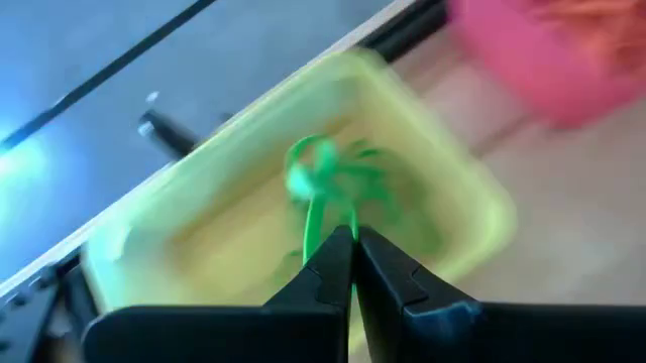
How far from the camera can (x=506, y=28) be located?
17.8cm

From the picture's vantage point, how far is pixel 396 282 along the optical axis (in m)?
0.067

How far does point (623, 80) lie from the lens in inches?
5.79

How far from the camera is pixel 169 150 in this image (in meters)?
0.220

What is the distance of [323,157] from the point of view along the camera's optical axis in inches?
8.60

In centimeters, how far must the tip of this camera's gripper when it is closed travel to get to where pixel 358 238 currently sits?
1.6

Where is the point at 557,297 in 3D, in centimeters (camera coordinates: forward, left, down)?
(18.2, -13.1, 6.4)

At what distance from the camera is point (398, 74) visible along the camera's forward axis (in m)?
0.241

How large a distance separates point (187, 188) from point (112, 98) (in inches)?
61.95

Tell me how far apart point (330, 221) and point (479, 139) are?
0.113 meters

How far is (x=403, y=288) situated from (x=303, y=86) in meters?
0.146

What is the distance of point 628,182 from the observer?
191 millimetres

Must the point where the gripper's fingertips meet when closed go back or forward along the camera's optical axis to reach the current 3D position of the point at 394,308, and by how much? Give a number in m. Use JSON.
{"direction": "back", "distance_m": 0.047}

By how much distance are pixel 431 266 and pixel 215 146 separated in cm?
14.7

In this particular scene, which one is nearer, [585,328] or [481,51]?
[585,328]

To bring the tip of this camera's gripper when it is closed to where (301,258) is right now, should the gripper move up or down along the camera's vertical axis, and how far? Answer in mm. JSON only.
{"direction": "down", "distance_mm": 30}

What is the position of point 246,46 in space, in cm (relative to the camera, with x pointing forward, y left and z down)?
(137.5, 33.1, -58.1)

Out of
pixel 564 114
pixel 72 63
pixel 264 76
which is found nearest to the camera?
pixel 564 114

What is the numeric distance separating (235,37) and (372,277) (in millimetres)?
1529

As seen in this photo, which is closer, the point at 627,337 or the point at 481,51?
the point at 627,337

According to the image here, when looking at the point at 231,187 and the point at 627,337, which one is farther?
the point at 231,187

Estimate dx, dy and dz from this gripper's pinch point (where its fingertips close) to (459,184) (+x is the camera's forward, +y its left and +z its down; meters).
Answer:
(0.049, -0.056, -0.019)

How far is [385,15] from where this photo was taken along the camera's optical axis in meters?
0.242

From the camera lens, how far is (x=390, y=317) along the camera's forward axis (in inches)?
2.60

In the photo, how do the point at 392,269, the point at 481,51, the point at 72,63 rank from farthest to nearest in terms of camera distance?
1. the point at 72,63
2. the point at 481,51
3. the point at 392,269

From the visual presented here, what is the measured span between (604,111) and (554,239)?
7.5cm

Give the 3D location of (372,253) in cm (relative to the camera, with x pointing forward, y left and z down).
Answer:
(8.2, -1.2, 1.7)
